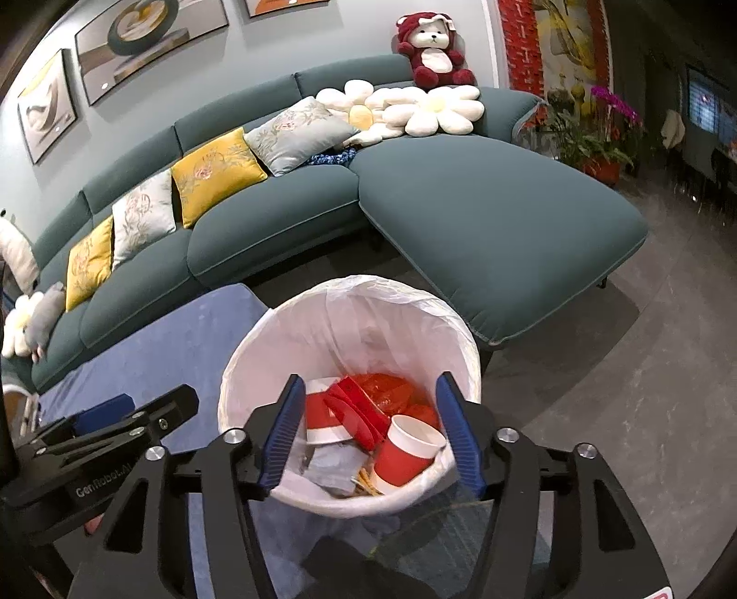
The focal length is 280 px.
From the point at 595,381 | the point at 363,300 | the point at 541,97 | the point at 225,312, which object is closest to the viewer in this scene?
the point at 363,300

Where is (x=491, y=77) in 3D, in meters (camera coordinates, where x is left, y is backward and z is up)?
(-0.699, -1.132, 1.345)

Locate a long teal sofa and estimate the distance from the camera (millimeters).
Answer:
(484, 221), 610 millimeters

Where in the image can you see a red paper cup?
(408,453)

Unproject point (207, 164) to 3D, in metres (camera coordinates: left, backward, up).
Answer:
(0.746, -1.032, 0.665)

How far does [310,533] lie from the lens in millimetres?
241

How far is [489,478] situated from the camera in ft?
0.22

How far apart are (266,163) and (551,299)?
47.60 inches

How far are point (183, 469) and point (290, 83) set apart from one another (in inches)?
68.84

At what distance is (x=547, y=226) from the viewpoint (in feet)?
1.85

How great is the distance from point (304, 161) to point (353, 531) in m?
1.26

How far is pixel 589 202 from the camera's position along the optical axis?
601 mm

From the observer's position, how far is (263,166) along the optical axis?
1131 mm

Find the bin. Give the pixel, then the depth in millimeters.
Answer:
(286,332), 339 millimeters

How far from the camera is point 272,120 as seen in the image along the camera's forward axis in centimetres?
109.2

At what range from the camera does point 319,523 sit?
26.8cm

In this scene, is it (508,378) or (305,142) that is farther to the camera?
(305,142)

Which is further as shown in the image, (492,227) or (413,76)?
(413,76)

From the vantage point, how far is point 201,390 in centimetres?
37.9

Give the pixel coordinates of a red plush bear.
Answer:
[430,48]

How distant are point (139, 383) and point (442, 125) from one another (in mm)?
1450
